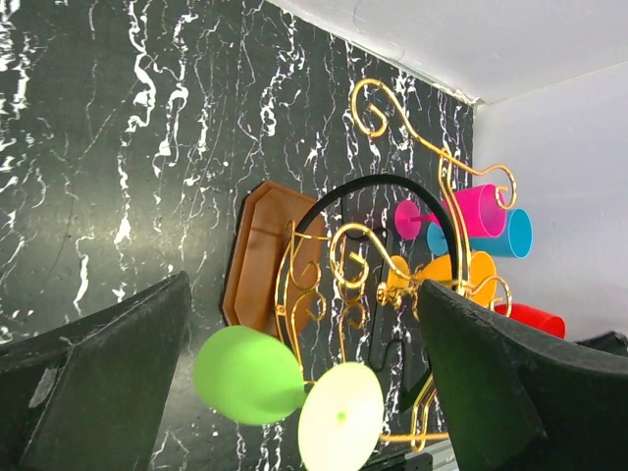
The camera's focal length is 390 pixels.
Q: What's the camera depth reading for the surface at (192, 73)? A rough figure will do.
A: Along the camera's viewing axis, the surface at (192, 73) is 0.49 metres out.
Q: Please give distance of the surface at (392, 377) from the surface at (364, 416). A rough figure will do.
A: The distance of the surface at (392, 377) from the surface at (364, 416) is about 0.45 metres.
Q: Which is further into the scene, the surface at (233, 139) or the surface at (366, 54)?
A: Ranking the surface at (233, 139) and the surface at (366, 54) by depth, the farther comes out as the surface at (366, 54).
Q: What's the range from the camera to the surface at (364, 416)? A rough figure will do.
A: The camera's distance to the surface at (364, 416) comes out to 0.27 metres.
